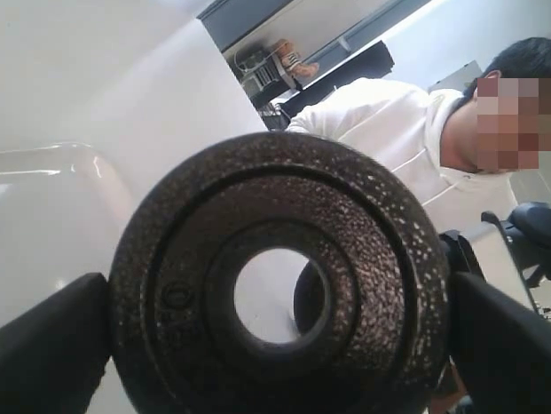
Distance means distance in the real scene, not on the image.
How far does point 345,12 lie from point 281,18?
0.686 m

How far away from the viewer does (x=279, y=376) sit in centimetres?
11.5

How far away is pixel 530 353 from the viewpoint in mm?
84

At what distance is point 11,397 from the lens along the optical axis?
0.076 meters

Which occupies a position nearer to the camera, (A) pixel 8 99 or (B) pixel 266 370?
(B) pixel 266 370

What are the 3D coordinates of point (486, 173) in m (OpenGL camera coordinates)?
(0.388, 0.062, -0.810)

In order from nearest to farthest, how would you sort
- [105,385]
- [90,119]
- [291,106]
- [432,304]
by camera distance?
[432,304] < [105,385] < [90,119] < [291,106]

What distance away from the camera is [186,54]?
2.094 feet

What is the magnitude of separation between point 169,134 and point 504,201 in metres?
0.665

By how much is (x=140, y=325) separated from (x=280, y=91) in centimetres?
289.3

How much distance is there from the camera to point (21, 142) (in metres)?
0.297

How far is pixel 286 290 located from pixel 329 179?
38.0 cm

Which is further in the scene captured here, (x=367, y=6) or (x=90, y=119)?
(x=367, y=6)

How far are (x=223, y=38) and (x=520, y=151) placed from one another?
6.873 feet

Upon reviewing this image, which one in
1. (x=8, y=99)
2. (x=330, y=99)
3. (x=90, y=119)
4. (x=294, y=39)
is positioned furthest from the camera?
(x=294, y=39)

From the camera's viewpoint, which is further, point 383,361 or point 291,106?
point 291,106

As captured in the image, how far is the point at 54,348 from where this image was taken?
91 mm

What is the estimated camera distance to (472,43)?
3574mm

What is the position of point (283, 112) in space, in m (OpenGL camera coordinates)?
(0.065, 0.764, -3.493)

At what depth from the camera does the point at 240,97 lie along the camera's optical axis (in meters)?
0.730

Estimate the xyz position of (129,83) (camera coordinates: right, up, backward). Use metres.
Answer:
(-0.150, 0.127, -0.447)

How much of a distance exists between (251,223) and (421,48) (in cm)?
396.7

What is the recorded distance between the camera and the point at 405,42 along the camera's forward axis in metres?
3.641
